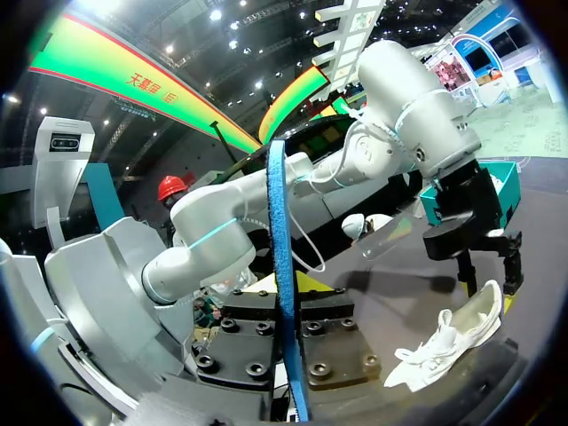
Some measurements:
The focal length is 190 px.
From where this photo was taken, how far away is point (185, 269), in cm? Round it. Close to 32 centimeters.
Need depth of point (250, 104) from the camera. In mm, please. 6462 millimeters, roughly.
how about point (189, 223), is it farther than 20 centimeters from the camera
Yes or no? Yes
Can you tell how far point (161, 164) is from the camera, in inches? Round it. Roughly 252 inches from the viewpoint.
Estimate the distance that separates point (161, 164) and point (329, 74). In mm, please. It comes to 7721 millimeters.
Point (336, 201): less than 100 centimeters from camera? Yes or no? No
